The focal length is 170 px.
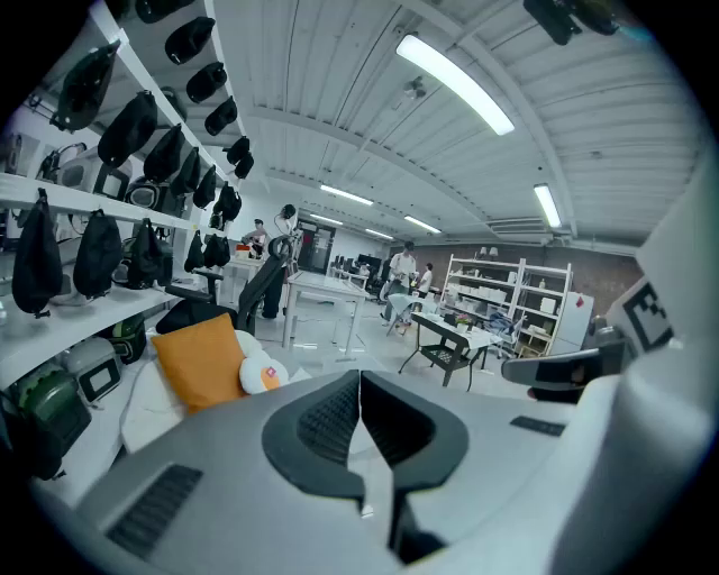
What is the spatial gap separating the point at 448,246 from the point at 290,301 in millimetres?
5232

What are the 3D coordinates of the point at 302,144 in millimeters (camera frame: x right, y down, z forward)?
(-959, -2540, 2383)

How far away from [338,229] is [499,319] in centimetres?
476.9

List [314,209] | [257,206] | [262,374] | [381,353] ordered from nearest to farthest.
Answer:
[262,374]
[381,353]
[257,206]
[314,209]

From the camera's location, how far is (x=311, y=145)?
2394 mm

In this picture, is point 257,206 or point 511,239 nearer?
point 511,239

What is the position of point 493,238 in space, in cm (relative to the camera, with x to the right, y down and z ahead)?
(364.0, -132.9, 372.6)

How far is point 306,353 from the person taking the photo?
5.430 ft

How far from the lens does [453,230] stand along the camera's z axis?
4588 millimetres

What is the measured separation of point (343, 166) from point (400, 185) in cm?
125.0

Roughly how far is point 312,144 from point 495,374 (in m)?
4.602

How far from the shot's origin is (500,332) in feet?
6.118

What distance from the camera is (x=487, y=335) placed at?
4.212 feet

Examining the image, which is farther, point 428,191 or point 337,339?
point 428,191

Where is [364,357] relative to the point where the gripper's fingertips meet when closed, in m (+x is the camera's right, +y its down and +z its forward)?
(0.051, 0.515, 1.216)

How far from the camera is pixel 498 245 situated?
11.631 ft

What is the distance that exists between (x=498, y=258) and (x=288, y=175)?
551.5 centimetres

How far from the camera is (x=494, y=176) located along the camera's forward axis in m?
1.979

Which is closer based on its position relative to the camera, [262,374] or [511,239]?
[262,374]

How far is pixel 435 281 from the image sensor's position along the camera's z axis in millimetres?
5023

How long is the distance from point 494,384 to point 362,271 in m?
4.325

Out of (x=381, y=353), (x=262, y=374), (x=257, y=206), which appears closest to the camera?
(x=262, y=374)

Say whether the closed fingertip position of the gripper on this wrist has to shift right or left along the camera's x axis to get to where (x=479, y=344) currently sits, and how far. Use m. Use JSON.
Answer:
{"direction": "right", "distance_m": 0.909}

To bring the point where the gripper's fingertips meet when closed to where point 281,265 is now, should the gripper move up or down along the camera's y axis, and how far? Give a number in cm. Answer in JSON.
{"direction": "up", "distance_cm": 18.1}

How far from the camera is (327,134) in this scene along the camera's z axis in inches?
72.57

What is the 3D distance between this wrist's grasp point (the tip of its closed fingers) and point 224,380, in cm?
80.2

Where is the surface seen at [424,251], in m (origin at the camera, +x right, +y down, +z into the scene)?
(2.286, -1.280, 5.520)
